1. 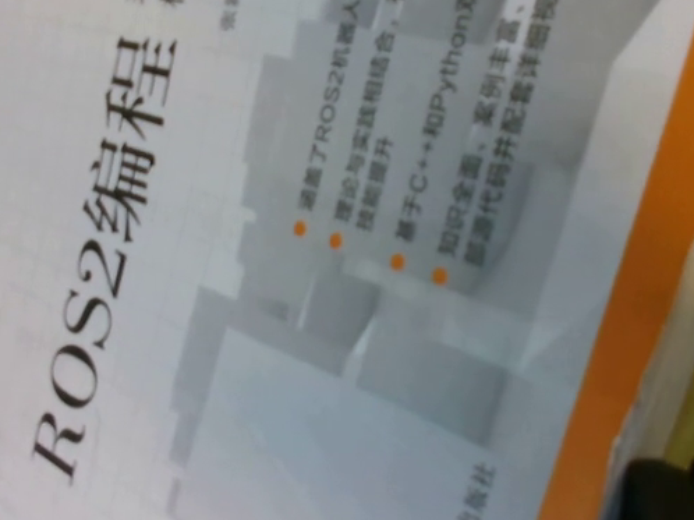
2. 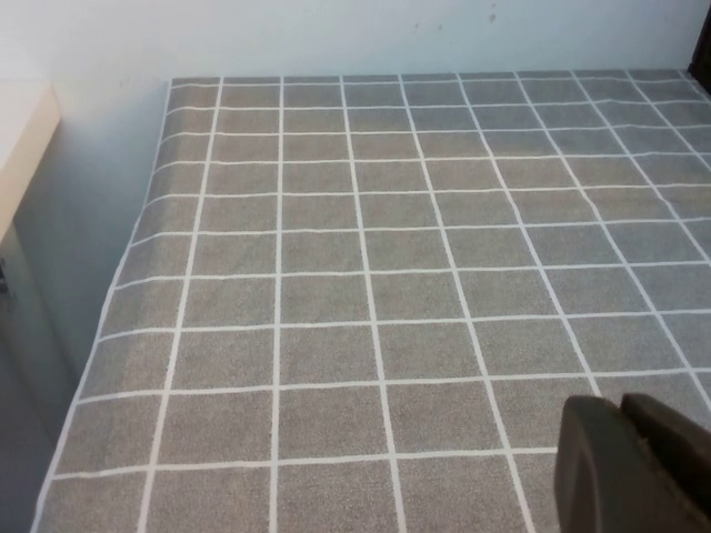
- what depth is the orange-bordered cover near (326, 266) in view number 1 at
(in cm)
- Looks like 14.6cm.
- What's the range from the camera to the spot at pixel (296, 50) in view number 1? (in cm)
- Somewhere near 15.3cm.
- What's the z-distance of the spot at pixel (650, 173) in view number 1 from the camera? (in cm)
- Somewhere near 12.0cm.
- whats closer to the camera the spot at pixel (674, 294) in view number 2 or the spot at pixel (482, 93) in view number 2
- Should be the spot at pixel (674, 294) in view number 2.
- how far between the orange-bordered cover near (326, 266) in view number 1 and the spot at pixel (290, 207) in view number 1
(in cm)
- Around 1.3cm, point to point.
